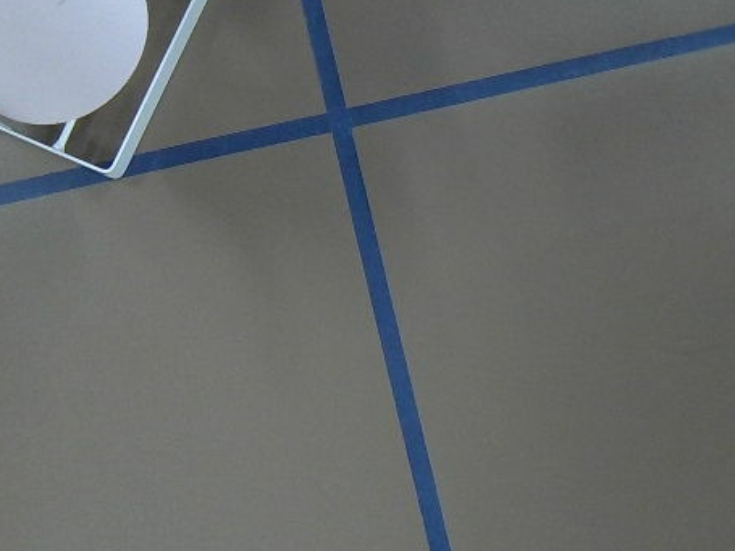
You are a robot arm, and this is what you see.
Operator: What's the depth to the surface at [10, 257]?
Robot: Depth: 14.6 inches.
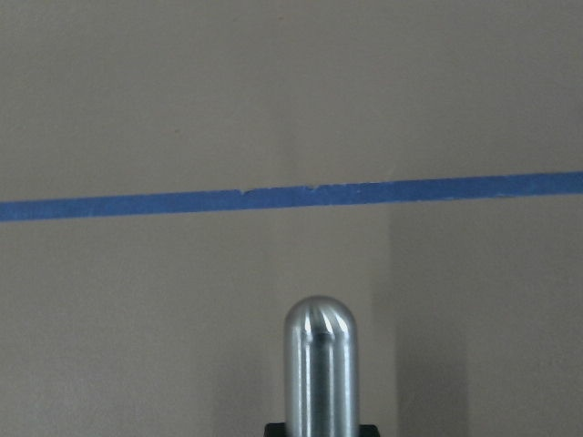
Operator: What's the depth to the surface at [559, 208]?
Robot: Depth: 7.5 inches.
